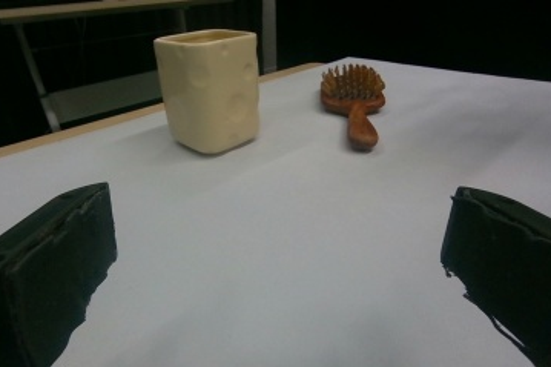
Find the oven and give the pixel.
Not in view.
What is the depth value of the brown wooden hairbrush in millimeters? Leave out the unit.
414
